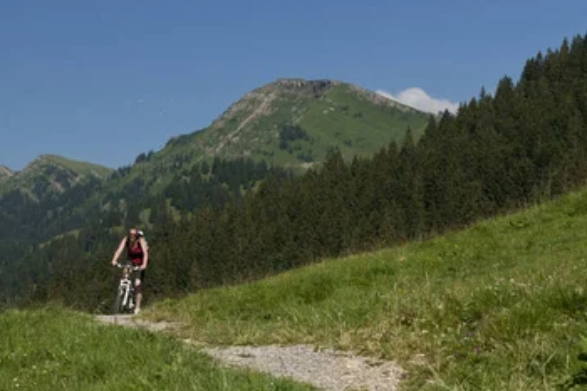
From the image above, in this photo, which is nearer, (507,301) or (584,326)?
(584,326)

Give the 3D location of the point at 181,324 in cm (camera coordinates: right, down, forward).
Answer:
(-230, 268, 1538)

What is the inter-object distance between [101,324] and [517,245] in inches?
432

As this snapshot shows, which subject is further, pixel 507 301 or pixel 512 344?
pixel 507 301

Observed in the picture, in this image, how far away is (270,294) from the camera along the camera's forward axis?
17412mm

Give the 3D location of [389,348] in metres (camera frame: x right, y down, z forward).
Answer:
(1.33, 2.10, 10.00)

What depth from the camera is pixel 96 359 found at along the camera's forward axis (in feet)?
34.2

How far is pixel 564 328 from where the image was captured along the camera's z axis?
28.6ft

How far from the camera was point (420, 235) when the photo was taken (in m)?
24.4

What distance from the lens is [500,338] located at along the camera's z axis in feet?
29.7

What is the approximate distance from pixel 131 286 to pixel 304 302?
21.1ft

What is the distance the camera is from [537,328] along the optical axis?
29.7ft

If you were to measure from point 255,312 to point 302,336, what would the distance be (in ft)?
13.2

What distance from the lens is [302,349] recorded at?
1125cm

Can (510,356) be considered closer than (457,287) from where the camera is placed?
Yes

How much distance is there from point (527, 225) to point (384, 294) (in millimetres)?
9724

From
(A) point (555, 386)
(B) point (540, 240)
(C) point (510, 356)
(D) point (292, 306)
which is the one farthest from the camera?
(B) point (540, 240)

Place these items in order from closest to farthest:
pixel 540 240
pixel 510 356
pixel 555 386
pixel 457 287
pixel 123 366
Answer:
1. pixel 555 386
2. pixel 510 356
3. pixel 123 366
4. pixel 457 287
5. pixel 540 240

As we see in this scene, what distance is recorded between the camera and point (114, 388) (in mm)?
8022

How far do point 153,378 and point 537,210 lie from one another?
55.0 ft

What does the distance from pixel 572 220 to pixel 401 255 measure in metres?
5.14

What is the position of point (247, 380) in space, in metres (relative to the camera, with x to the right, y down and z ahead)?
(-0.43, 1.73, 6.87)

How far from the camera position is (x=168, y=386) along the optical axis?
24.2 ft
